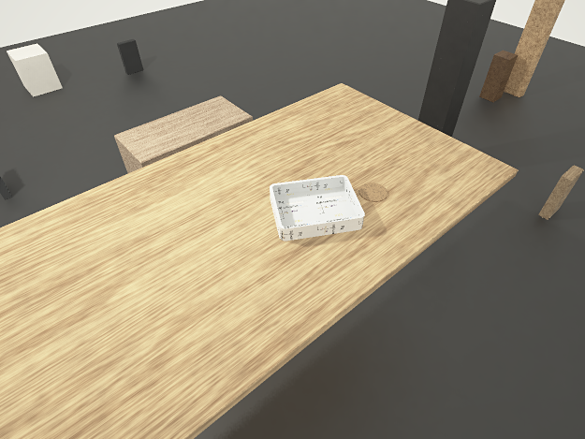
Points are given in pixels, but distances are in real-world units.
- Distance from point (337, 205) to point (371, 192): 127 mm
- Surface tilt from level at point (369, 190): 0 deg
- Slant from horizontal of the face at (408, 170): 0 deg
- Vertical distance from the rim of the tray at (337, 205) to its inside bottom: 40 mm
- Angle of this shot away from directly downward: 45 deg
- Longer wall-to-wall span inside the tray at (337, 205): 224 mm
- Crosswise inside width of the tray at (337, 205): 175 mm
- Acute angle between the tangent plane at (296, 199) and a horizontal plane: 0 deg
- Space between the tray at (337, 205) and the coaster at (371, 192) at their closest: 34 mm
